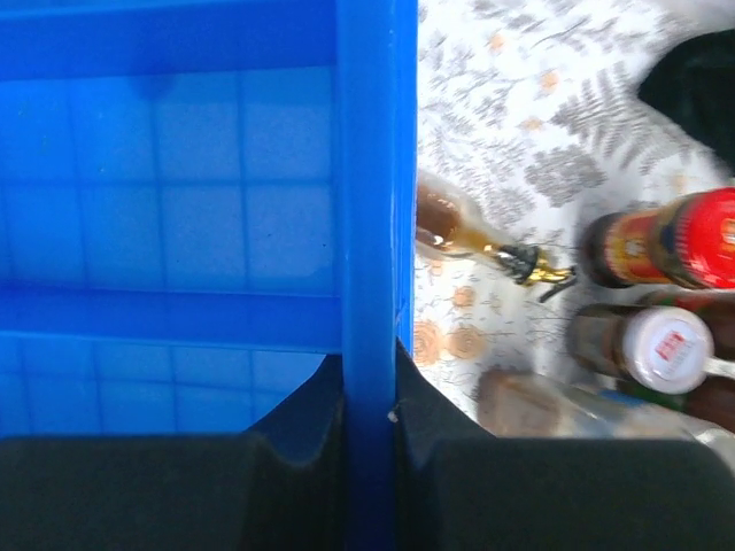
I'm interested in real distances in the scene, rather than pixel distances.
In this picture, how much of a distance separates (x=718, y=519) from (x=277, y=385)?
181 millimetres

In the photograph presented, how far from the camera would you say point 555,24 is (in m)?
0.441

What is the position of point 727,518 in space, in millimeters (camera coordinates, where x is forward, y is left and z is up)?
(31, -23, -16)

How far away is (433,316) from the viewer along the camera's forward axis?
420 mm

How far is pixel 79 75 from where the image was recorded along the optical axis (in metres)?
0.190

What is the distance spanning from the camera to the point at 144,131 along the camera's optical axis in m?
0.193

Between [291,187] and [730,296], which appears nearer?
[291,187]

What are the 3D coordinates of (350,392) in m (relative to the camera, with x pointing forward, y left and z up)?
(0.096, 0.003, -0.023)

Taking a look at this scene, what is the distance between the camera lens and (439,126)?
1.393ft

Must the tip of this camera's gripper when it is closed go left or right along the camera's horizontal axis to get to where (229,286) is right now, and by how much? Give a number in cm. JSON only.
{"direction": "left", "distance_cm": 5.6}

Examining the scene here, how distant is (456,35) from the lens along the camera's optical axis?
42.9 cm

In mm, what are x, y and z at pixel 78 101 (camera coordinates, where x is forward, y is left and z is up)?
(195, 113, 68)

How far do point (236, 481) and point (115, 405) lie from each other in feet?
0.695

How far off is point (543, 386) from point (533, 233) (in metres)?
0.134

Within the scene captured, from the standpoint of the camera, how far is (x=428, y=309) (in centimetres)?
42.0

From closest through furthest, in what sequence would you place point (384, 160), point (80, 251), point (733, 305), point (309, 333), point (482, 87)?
point (384, 160)
point (309, 333)
point (80, 251)
point (733, 305)
point (482, 87)

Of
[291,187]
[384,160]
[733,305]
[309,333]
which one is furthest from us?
[733,305]

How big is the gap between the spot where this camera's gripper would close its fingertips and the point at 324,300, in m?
0.045

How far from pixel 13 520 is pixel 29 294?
0.208m

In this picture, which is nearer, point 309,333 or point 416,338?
point 309,333

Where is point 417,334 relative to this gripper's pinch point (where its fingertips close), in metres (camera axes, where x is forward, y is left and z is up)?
(0.269, -0.041, -0.030)

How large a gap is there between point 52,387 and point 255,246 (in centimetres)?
11.7

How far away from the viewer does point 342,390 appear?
9.8cm

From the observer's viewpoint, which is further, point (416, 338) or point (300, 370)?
point (416, 338)

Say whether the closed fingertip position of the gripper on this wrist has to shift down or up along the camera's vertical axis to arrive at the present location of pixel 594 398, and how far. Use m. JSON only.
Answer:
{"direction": "down", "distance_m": 0.069}

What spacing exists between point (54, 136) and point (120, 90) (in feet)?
0.117

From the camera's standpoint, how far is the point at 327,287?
0.190 m
